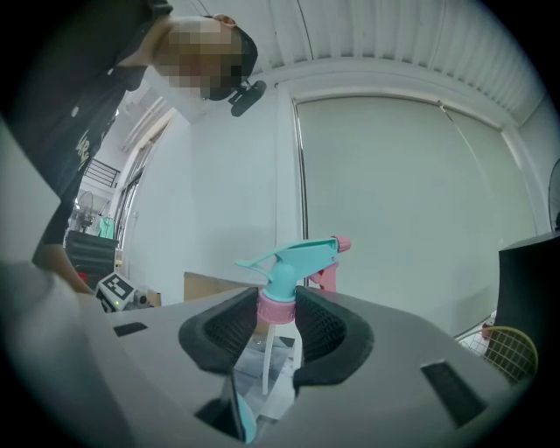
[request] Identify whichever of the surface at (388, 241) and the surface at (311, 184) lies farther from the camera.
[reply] The surface at (311, 184)
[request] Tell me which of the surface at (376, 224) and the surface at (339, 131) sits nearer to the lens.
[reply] The surface at (376, 224)
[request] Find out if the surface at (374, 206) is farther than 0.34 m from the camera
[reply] Yes
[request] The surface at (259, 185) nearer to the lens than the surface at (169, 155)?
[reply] Yes
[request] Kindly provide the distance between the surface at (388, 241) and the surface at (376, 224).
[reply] 0.114 m
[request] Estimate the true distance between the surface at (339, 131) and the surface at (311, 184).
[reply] 0.515 m
